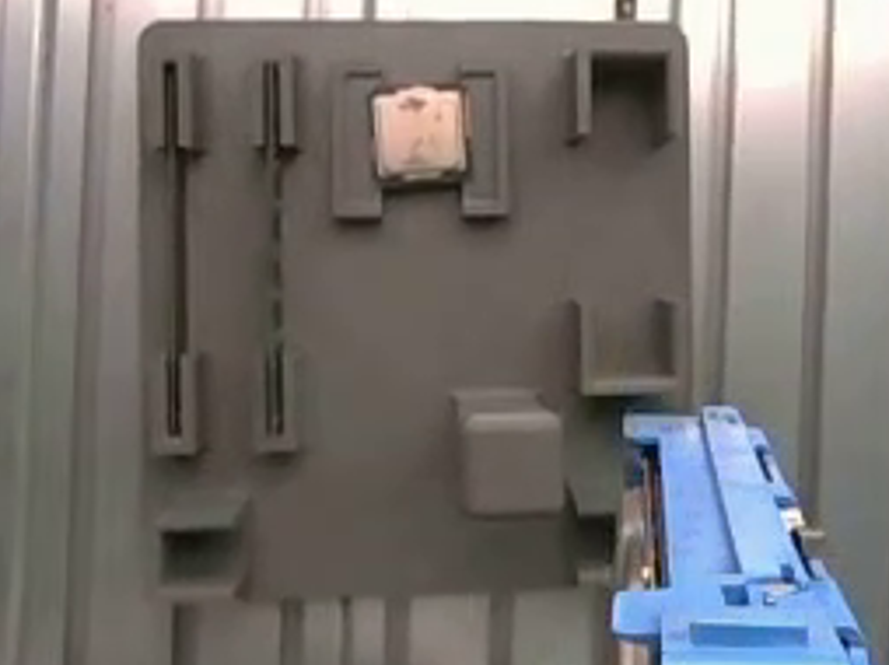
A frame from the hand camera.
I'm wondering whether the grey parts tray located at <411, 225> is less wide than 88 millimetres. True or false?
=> false
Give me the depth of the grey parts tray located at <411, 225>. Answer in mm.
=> 526
